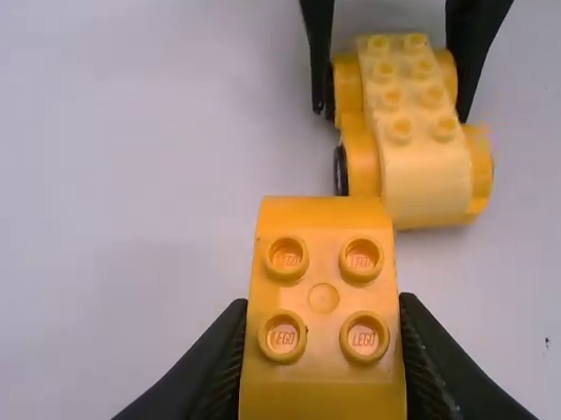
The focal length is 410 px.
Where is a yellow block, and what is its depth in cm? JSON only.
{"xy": [323, 338], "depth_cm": 8.3}
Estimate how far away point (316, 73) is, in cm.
18.3
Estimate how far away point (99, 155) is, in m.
0.190
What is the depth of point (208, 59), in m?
0.226
